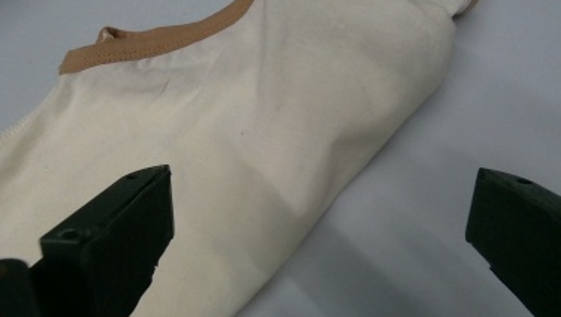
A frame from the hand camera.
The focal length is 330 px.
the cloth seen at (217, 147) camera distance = 144 mm
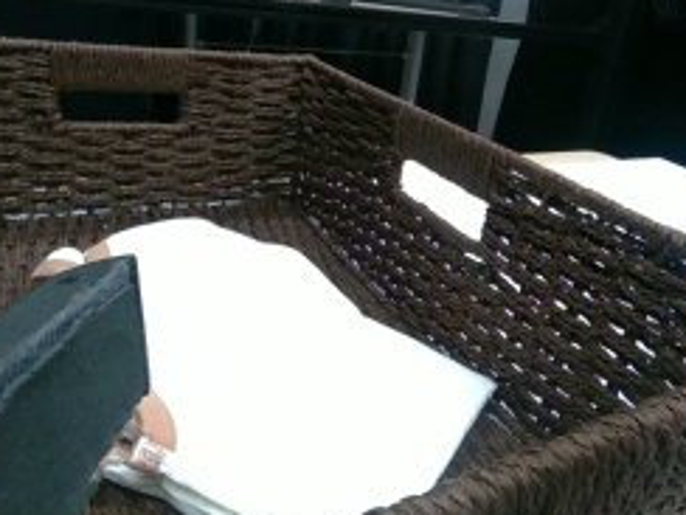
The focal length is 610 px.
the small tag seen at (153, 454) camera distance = 212 mm
